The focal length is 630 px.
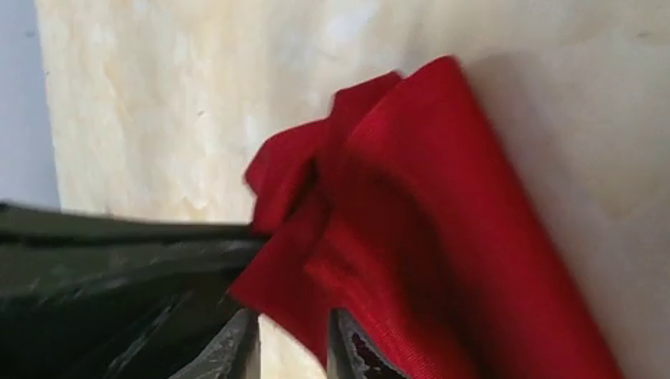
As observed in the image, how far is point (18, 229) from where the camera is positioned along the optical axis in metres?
0.138

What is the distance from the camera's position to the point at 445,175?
4.93 inches

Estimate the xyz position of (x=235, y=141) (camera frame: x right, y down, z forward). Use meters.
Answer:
(-0.037, -0.017, 0.232)

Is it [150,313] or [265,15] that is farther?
[265,15]

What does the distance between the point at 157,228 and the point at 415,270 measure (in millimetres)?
66

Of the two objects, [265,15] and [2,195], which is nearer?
[265,15]

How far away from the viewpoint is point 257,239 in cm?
16.4

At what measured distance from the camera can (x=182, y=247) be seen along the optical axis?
154mm

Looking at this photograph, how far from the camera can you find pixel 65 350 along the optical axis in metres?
0.141

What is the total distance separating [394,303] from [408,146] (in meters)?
0.035

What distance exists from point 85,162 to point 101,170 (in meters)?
0.045

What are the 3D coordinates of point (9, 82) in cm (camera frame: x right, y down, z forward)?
(-29.8, -9.7, 56.4)

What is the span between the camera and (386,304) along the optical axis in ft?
0.455

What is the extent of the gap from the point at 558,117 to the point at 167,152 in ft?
0.719

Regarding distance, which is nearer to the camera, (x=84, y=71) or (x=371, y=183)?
(x=371, y=183)

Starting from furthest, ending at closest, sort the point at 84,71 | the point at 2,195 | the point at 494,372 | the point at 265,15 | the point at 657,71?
the point at 2,195 → the point at 84,71 → the point at 265,15 → the point at 494,372 → the point at 657,71

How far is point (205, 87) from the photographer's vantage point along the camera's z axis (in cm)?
24.6

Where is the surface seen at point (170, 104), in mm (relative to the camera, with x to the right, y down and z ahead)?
(-75, -38, 283)

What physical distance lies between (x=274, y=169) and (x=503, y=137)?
62 mm

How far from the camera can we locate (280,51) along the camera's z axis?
0.193 metres

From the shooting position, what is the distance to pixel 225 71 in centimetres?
22.8

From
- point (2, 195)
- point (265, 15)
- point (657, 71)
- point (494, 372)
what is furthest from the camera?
point (2, 195)

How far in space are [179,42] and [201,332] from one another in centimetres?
14.1
